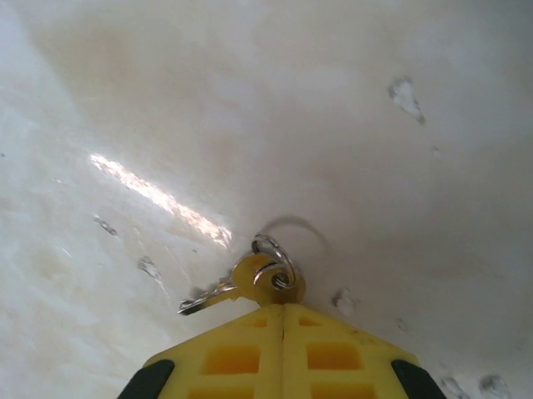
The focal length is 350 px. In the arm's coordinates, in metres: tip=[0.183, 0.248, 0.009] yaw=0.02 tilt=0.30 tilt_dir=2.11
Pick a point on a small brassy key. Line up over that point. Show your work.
Small brassy key: at (238, 289)
Spot straight below the gripper: (285, 318)
Error right in the picture: about -0.013 m
Error up in the picture: about 0.008 m
Picture right, in the arm's axes = (cos(yaw), sin(yaw)) = (cos(0.02), sin(0.02)) = (1.000, 0.020)
Picture up, in the arm's axes = (-sin(yaw), cos(yaw)) = (-0.020, 1.000)
Move = error right * picture right + error up * picture up = -0.013 * (1.000, 0.020) + 0.008 * (-0.020, 1.000) = (-0.013, 0.008) m
Goal = tip + move = (0.183, 0.248) + (-0.013, 0.008) = (0.170, 0.256) m
Length of the move = sqrt((-0.013)^2 + 0.008^2) = 0.015 m
Lined up to begin with (within 0.02 m)? 0.015 < 0.02, so yes
